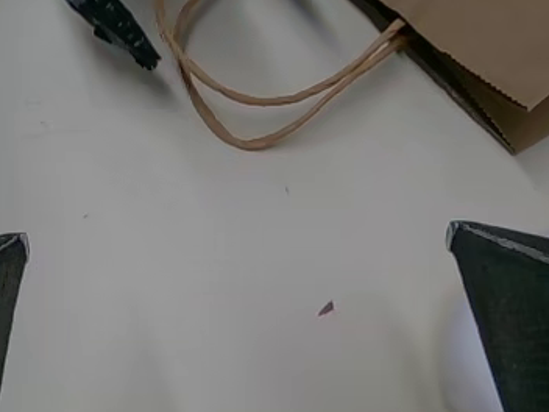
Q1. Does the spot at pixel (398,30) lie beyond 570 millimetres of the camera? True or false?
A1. False

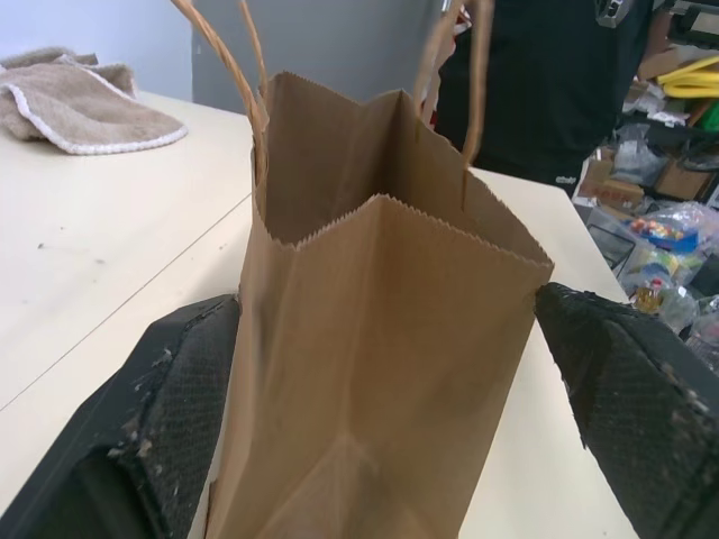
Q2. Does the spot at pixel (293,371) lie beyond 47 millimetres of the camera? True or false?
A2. True

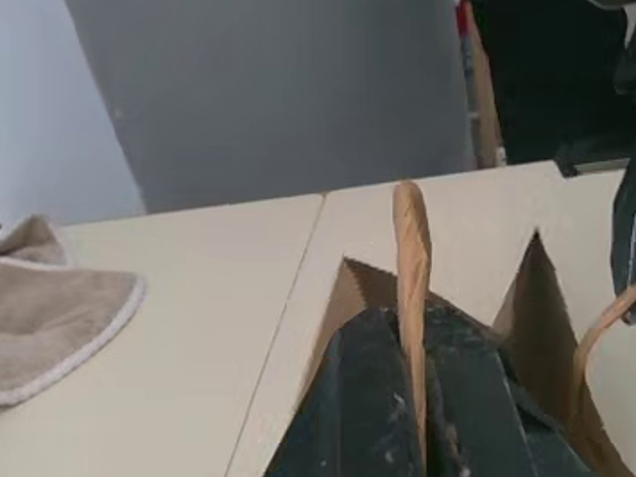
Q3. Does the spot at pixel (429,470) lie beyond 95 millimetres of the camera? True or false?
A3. False

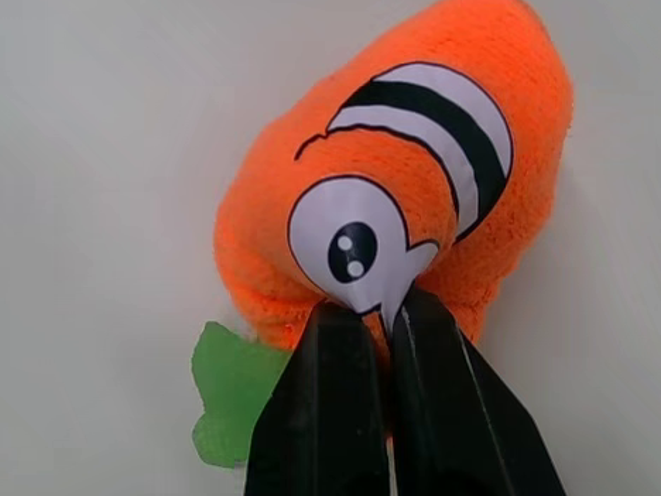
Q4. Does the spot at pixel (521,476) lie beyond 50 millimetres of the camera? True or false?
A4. True

